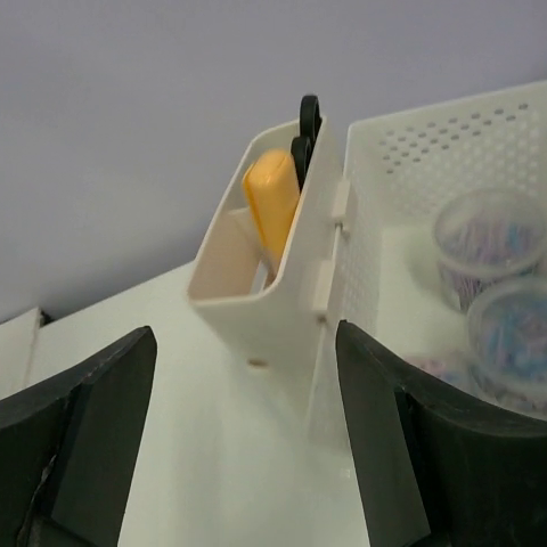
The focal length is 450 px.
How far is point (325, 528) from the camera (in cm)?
24.0
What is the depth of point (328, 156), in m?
0.23
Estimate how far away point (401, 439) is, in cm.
8.2
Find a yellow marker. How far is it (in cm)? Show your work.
Location: (270, 179)
Opposite edges: (252, 215), (297, 206)
Apparent span = sqrt((297 - 252)^2 + (215 - 206)^2) = 46 px
Actual span: about 1.9 cm
Depth = focal length * actual span / apparent span = 450 * 1.9 / 46 = 18.6 cm
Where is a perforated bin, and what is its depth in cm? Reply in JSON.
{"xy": [358, 262], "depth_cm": 25.4}
